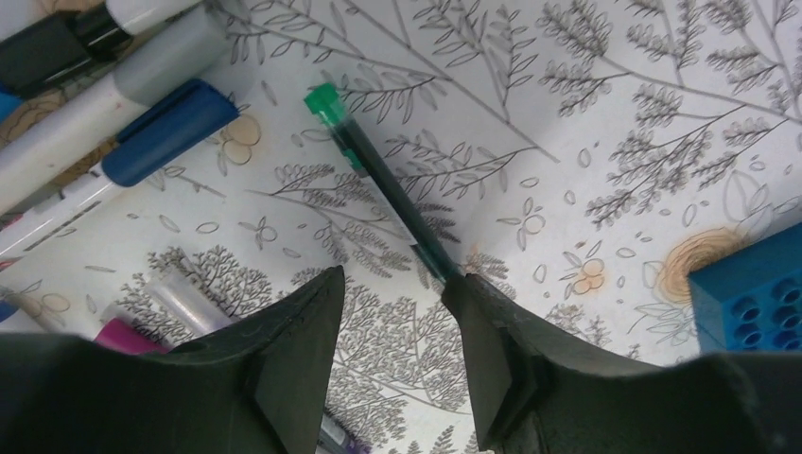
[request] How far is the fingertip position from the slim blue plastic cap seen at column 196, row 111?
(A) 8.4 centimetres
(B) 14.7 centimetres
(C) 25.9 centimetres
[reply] (A)
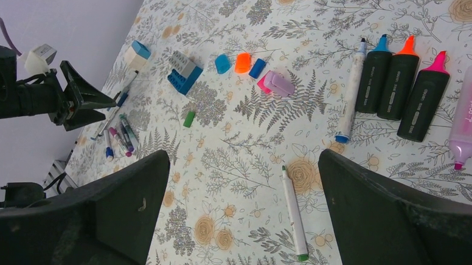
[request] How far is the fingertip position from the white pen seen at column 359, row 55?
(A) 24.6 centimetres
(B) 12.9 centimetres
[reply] (A)
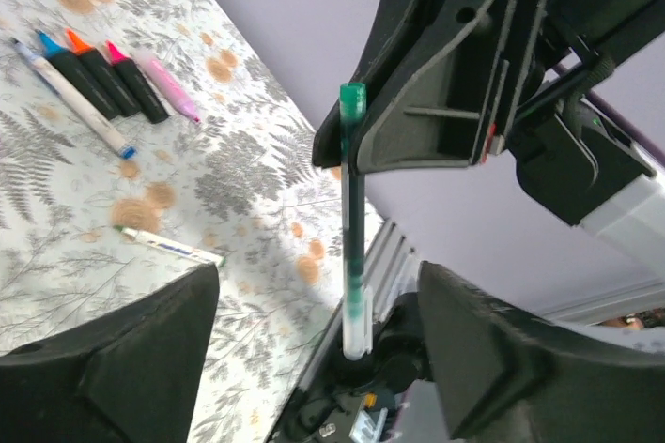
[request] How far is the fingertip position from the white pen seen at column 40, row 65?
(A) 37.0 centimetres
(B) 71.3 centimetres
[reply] (A)
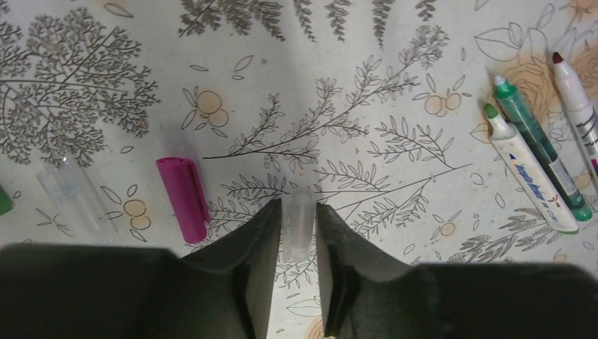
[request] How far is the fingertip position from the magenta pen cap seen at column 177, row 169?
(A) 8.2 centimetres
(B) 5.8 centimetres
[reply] (B)
